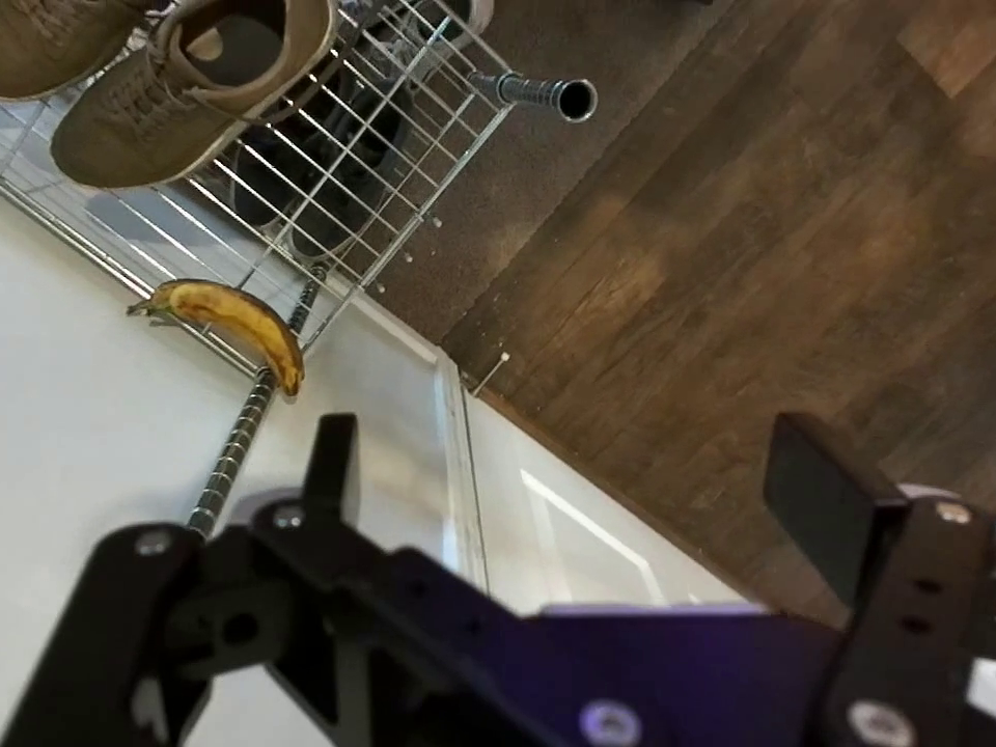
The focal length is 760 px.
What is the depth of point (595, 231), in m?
1.395
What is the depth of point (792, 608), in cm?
174.3
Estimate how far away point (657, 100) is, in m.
1.307
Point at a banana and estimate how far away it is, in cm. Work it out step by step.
Position in the image: (202, 302)
Opposite edges: (156, 288), (302, 361)
Size in the image = sqrt((302 - 156)**2 + (361 - 288)**2) = 163 px
Real size ~ 15.7 cm
Depth = focal length * real size / size in the image = 760 * 15.7 / 163 = 73.2 cm
